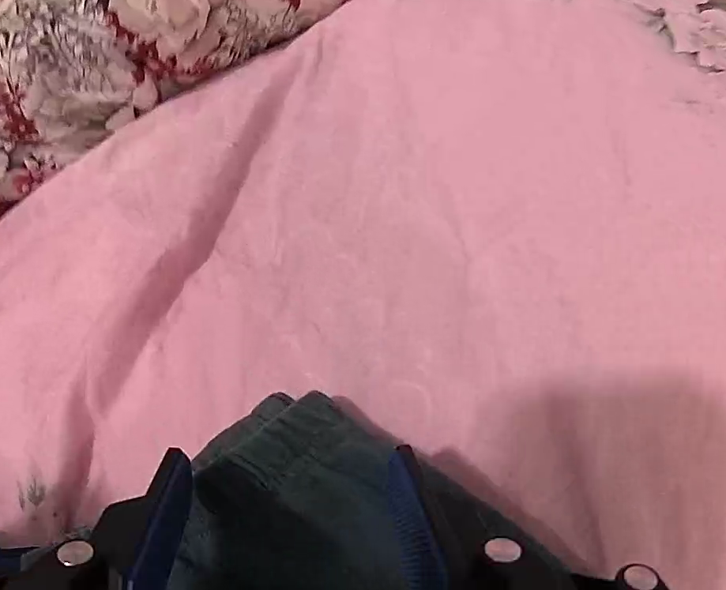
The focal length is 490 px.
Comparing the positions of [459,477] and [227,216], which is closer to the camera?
[459,477]

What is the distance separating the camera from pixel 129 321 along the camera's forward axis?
17.1 centimetres

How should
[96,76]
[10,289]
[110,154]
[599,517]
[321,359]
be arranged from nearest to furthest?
[599,517] → [321,359] → [10,289] → [96,76] → [110,154]

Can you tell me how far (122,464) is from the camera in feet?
0.481

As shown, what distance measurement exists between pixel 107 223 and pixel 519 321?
0.184 metres

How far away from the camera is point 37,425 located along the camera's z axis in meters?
0.152

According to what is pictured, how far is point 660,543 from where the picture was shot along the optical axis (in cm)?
11.8

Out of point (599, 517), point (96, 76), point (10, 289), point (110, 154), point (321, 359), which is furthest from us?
point (110, 154)

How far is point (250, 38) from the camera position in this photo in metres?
0.250

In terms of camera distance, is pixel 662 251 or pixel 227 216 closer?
pixel 662 251

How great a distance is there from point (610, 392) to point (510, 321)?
43 mm

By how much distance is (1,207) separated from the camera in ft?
0.705

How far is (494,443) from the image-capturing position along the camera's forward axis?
0.469 feet

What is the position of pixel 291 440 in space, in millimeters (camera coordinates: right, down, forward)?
(-20, 42, 136)

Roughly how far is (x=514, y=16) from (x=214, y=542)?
30.8 cm

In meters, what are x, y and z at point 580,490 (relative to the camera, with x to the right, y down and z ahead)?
(0.070, 0.058, 0.132)

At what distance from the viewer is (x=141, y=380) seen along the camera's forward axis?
164 millimetres

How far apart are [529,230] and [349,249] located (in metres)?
0.070

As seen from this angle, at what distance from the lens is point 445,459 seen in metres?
0.142

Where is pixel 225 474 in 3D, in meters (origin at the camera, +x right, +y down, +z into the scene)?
(-0.039, 0.052, 0.131)

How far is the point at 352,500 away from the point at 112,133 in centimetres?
23.3

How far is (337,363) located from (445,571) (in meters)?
0.094

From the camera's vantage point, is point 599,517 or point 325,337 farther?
point 325,337
